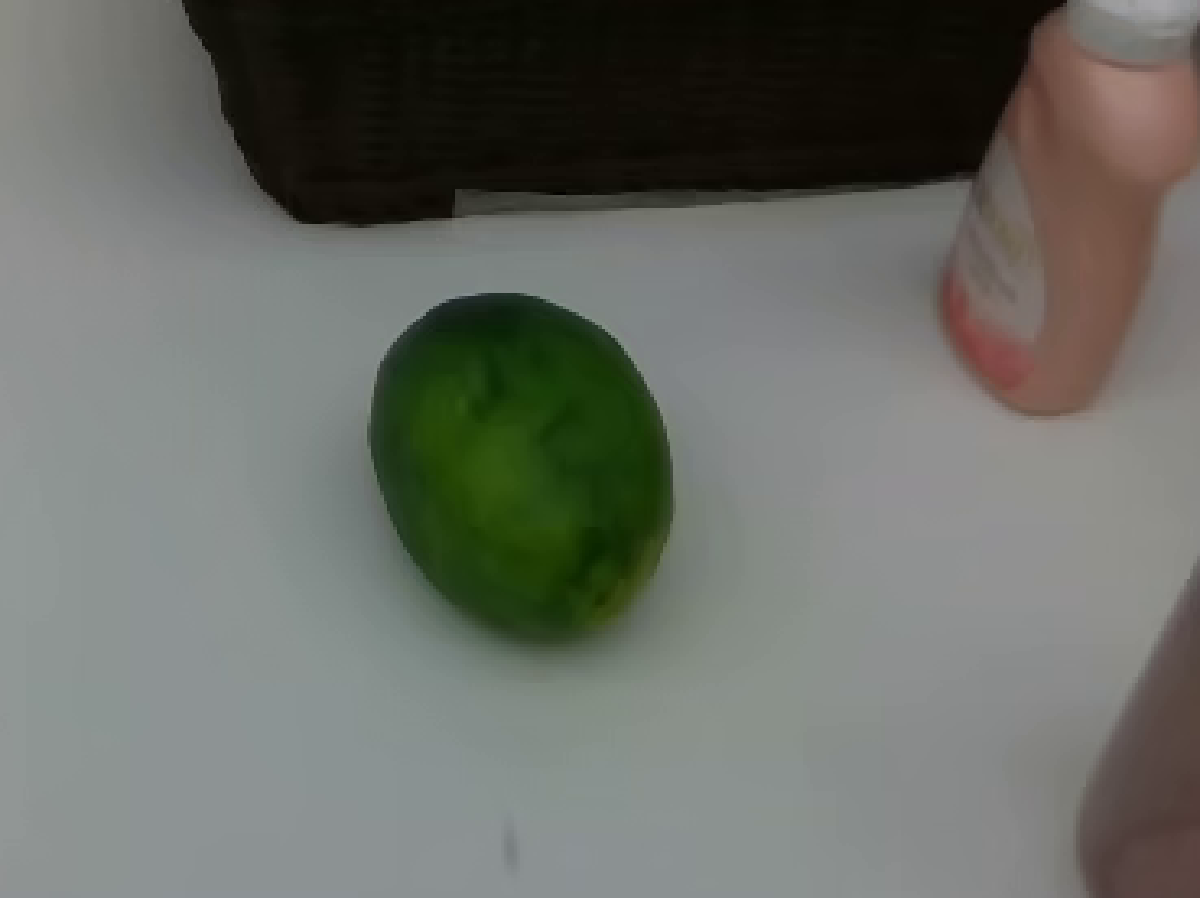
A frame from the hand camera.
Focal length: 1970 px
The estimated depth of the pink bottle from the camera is 0.428 m.
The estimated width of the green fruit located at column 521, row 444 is 0.066 m.
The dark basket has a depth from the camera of 0.475 m.
